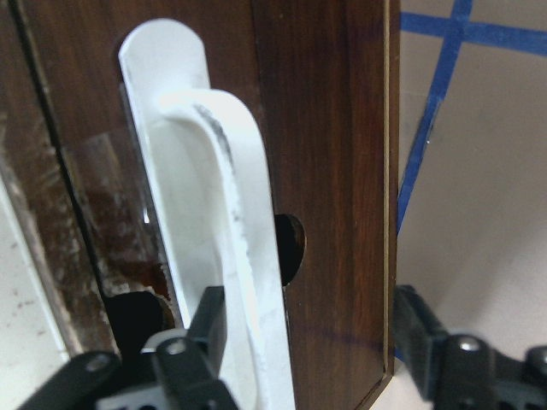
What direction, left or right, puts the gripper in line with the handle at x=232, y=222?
Left.

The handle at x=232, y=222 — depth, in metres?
0.120 m.

